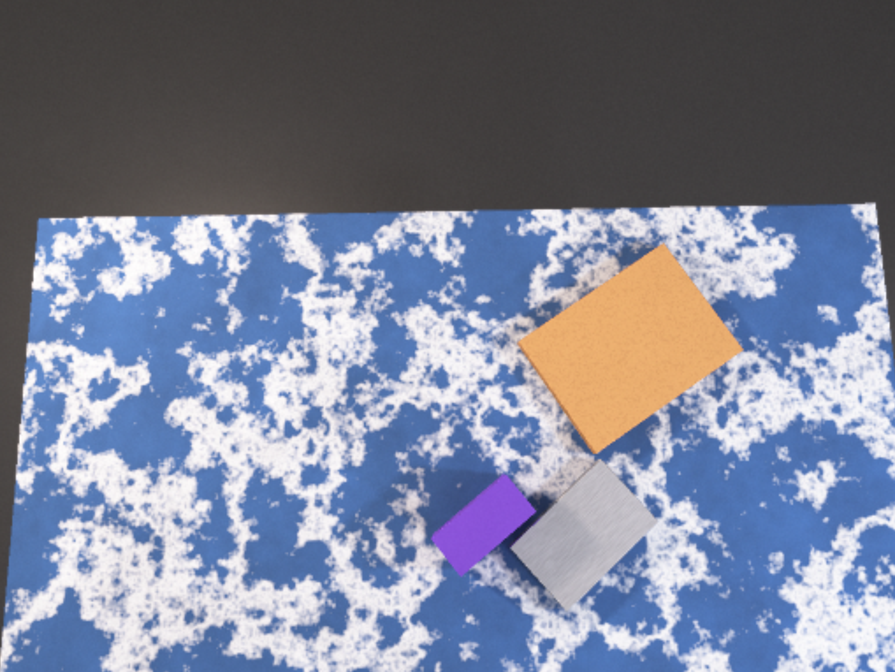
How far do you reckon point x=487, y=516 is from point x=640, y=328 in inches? ~9.8 in
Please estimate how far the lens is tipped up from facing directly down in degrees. ~8 degrees
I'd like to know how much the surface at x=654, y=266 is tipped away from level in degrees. ~0 degrees
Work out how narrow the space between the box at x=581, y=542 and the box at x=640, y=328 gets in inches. ~0.3 in
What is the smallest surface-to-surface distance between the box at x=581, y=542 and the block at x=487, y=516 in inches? ~0.4 in
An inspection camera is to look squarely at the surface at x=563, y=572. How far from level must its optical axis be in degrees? ~90 degrees
